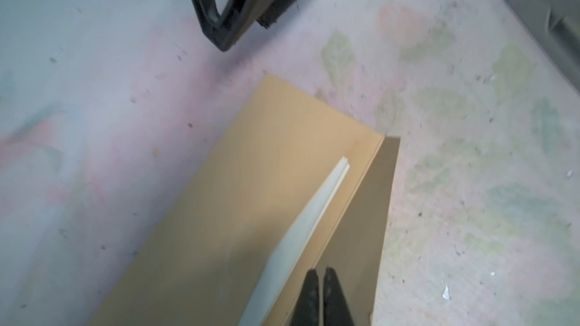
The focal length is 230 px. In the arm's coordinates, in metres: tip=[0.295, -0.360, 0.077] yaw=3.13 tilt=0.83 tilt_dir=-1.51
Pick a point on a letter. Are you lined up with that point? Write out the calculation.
Letter: at (285, 251)
Spot straight below the gripper: (323, 263)
Gap right in the picture ~ -0.027 m
Gap up in the picture ~ 0.007 m
Picture right, in the arm's axes = (cos(yaw), sin(yaw)) = (cos(3.13), sin(3.13)) = (-1.000, 0.012)
Picture up, in the arm's axes = (-sin(yaw), cos(yaw)) = (-0.012, -1.000)
Move = gap right * picture right + gap up * picture up = -0.027 * (-1.000, 0.012) + 0.007 * (-0.012, -1.000) = (0.027, -0.007) m
Target = tip + move = (0.295, -0.360) + (0.027, -0.007) = (0.322, -0.367) m
Distance to move = sqrt(0.027**2 + (-0.007)**2) = 0.028 m
Lined up (within 0.02 m)? 0.028 >= 0.02, so no
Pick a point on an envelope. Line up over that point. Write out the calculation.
Envelope: at (253, 168)
Spot straight below the gripper: (323, 263)
Gap right in the picture ~ -0.054 m
Gap up in the picture ~ 0.062 m
Picture right, in the arm's axes = (cos(yaw), sin(yaw)) = (cos(3.13), sin(3.13)) = (-1.000, 0.012)
Picture up, in the arm's axes = (-sin(yaw), cos(yaw)) = (-0.012, -1.000)
Move = gap right * picture right + gap up * picture up = -0.054 * (-1.000, 0.012) + 0.062 * (-0.012, -1.000) = (0.053, -0.063) m
Target = tip + move = (0.295, -0.360) + (0.053, -0.063) = (0.348, -0.423) m
Distance to move = sqrt(0.053**2 + (-0.063)**2) = 0.082 m
Lined up already (within 0.02 m)? 0.082 >= 0.02, so no
